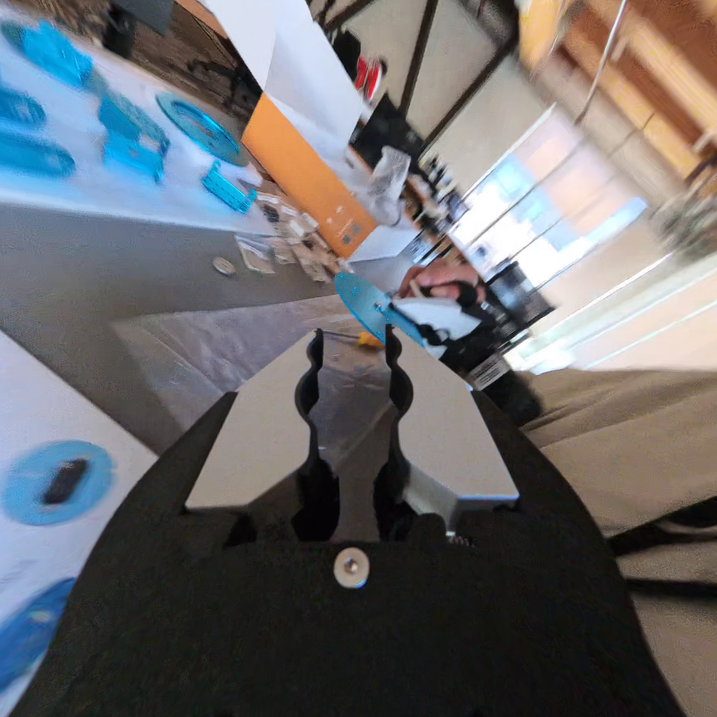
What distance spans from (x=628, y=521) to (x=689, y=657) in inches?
3.48

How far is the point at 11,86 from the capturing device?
0.834ft

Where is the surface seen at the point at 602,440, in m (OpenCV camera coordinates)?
(0.251, 0.084, 0.310)

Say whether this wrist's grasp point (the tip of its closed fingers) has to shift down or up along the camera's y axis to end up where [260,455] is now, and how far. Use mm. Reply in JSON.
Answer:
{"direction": "down", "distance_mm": 38}

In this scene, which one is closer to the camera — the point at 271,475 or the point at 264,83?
the point at 271,475

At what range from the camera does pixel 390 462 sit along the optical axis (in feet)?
0.264

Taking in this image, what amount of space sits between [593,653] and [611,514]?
0.311 metres

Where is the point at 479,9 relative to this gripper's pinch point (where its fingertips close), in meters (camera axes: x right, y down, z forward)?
(2.000, -5.757, 4.828)

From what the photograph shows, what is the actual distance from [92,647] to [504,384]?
319 millimetres

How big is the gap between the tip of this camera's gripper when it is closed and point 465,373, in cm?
25.0

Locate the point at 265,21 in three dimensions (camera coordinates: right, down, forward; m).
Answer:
(-0.140, -0.505, 0.451)

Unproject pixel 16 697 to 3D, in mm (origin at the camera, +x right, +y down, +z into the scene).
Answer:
(-121, 120, 107)

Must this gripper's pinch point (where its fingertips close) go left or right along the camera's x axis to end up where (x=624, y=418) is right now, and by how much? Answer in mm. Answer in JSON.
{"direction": "right", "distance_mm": 282}

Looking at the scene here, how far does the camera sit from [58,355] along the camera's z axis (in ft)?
0.568

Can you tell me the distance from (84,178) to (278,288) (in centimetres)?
18.4

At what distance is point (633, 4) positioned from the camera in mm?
3164

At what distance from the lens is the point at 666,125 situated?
3.895 m

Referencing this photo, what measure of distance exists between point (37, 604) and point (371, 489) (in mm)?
216

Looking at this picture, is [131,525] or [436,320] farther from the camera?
[436,320]

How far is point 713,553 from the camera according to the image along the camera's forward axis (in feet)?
0.714

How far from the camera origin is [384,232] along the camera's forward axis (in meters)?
0.547

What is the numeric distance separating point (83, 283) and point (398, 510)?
0.982 feet

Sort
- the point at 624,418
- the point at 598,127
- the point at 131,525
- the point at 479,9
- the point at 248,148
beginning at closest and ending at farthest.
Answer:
the point at 131,525 < the point at 624,418 < the point at 248,148 < the point at 598,127 < the point at 479,9

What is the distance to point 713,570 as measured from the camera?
0.211 meters

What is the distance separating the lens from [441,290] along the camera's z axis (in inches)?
10.56

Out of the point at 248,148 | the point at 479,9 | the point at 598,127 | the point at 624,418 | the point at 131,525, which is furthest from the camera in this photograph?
the point at 479,9

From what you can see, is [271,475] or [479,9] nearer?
[271,475]
